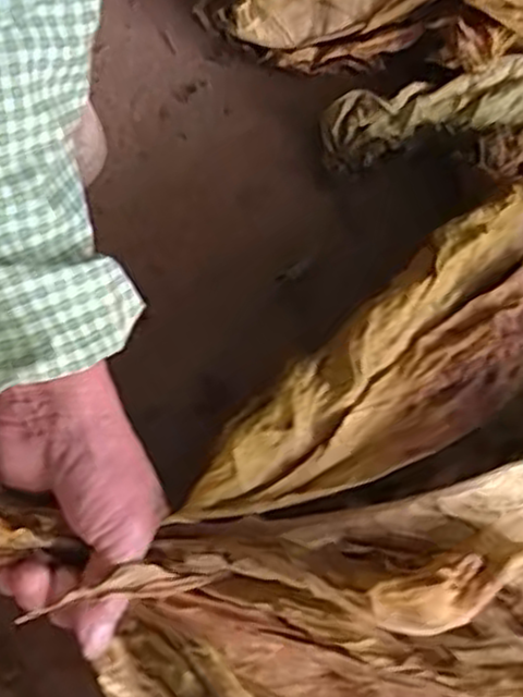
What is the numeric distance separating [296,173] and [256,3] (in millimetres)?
124

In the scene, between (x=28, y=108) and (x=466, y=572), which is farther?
(x=466, y=572)

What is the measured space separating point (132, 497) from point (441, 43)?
16.01 inches

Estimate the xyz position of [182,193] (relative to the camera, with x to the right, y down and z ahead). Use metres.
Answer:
(-0.056, -0.107, 0.555)

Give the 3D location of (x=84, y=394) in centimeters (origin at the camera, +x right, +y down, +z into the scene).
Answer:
(-7.3, 1.9, 33.0)

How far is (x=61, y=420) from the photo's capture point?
0.328m

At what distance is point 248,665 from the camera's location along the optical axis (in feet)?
1.176

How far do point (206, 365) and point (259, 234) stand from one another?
99 mm

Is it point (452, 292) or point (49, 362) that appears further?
point (452, 292)

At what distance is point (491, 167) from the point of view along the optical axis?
552 millimetres

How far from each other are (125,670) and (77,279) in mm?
167

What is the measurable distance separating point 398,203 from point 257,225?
9.4cm

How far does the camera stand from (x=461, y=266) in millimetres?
476

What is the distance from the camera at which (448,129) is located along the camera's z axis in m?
0.573

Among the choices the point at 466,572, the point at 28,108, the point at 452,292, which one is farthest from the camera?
the point at 452,292

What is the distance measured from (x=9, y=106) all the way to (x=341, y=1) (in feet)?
1.173

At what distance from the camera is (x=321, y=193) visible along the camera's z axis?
1.857 feet

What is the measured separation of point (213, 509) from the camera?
1.200 feet

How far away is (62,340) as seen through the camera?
308mm

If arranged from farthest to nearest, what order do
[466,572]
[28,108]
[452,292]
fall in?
[452,292] → [466,572] → [28,108]

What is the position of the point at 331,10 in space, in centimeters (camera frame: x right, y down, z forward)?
(4.8, -24.0, 57.7)

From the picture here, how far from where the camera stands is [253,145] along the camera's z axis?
57.6 cm
